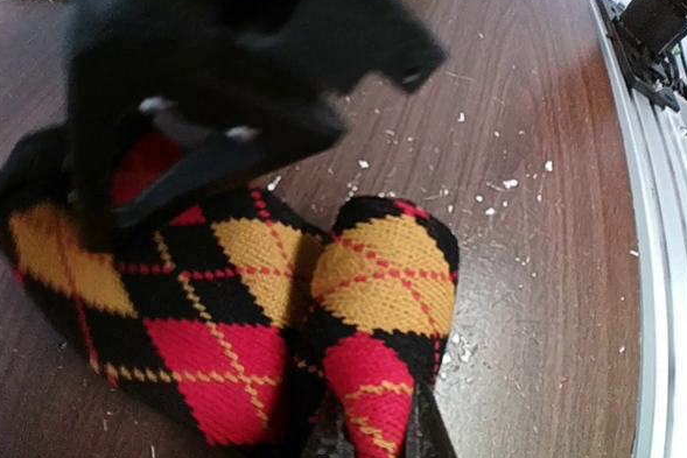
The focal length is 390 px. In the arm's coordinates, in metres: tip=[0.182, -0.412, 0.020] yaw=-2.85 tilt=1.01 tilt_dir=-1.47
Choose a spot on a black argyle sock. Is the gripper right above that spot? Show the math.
Black argyle sock: pixel (225, 304)
Going straight down, the gripper lands at: (379, 399)
Gap right in the image ≈ -0.042 m
Gap up in the image ≈ 0.022 m
Image right, in the arm's axes = (cos(yaw), sin(yaw)) = (cos(-2.85), sin(-2.85)) = (-0.958, -0.287)
Image up, in the arm's axes = (-sin(yaw), cos(yaw)) = (0.287, -0.958)
Move = gap right * image right + gap up * image up = -0.042 * (-0.958, -0.287) + 0.022 * (0.287, -0.958) = (0.047, -0.009) m
New position = tip + move = (0.182, -0.412) + (0.047, -0.009) = (0.229, -0.421) m
Distance to move = sqrt(0.047^2 + (-0.009)^2) = 0.048 m
Lined up (within 0.02 m)? 0.048 >= 0.02, so no
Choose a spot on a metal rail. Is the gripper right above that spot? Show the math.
Metal rail: pixel (681, 260)
Going straight down, the gripper lands at: (379, 399)
Gap right in the image ≈ 0.200 m
Gap up in the image ≈ 0.064 m
Image right, in the arm's axes = (cos(yaw), sin(yaw)) = (cos(-2.85), sin(-2.85)) = (-0.958, -0.287)
Image up, in the arm's axes = (-sin(yaw), cos(yaw)) = (0.287, -0.958)
Move = gap right * image right + gap up * image up = 0.200 * (-0.958, -0.287) + 0.064 * (0.287, -0.958) = (-0.173, -0.119) m
New position = tip + move = (0.182, -0.412) + (-0.173, -0.119) = (0.009, -0.531) m
Distance to move = sqrt((-0.173)^2 + (-0.119)^2) = 0.210 m
Lined up (within 0.02 m)? 0.210 >= 0.02, so no
